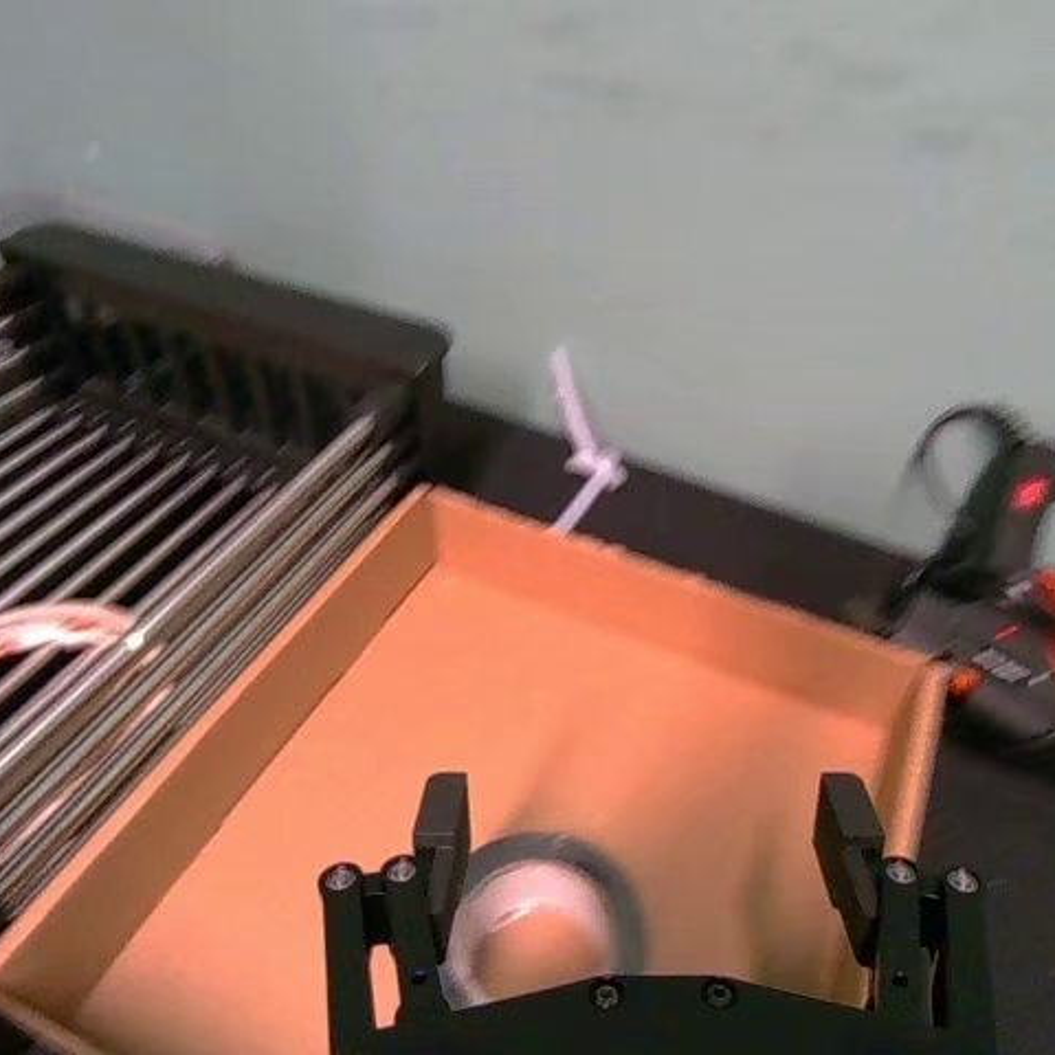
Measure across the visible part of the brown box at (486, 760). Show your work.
True size ≈ 23.6 cm
Endpoints: (133, 794), (940, 717)
Size in the image = √((940 − 133)² + (794 − 717)²) = 811 px
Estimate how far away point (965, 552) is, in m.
0.32
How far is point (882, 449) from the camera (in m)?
0.36
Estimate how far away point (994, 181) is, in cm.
28.2
